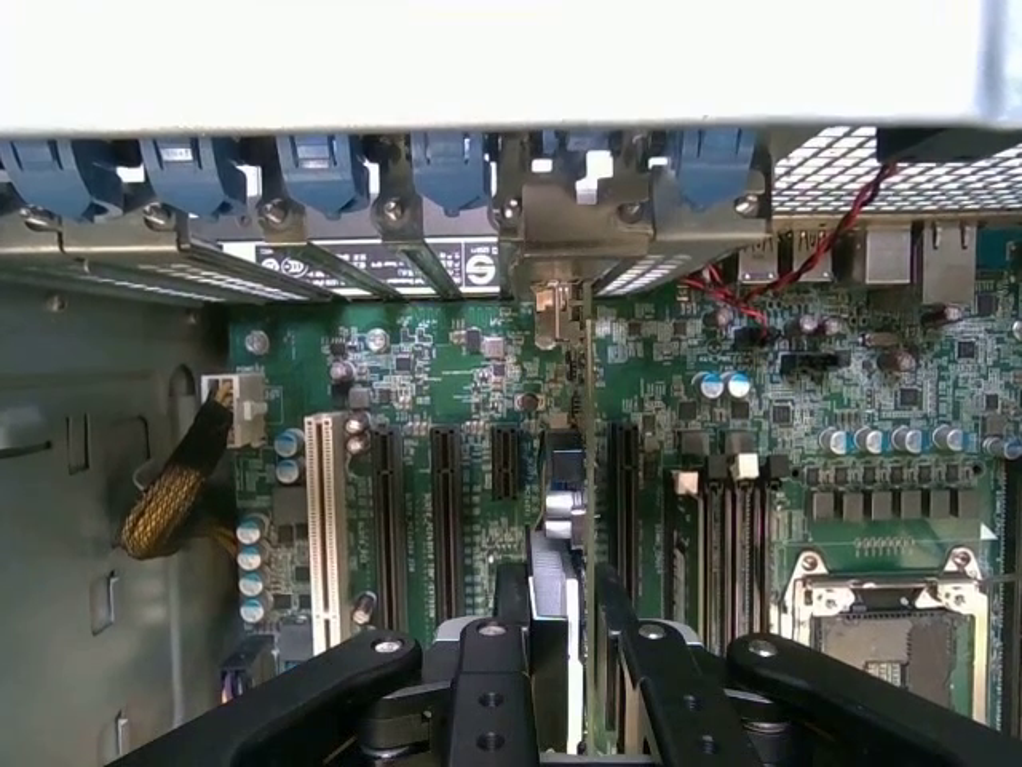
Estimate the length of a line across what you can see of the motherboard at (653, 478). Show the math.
Physical size: about 27.5 cm
Endpoints: (237, 478), (1006, 478)
Apparent size = 1006 - 237 = 769 px
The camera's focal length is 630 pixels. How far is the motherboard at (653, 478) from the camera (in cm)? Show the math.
Depth = focal length * physical size / apparent size = 630 * 27.5 / 769 = 22.5 cm
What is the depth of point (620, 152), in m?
0.106
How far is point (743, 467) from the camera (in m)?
0.203
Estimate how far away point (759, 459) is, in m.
0.214
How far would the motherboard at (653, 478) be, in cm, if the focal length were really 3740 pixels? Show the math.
Depth = focal length * physical size / apparent size = 3740 * 27.5 / 769 = 133.7 cm
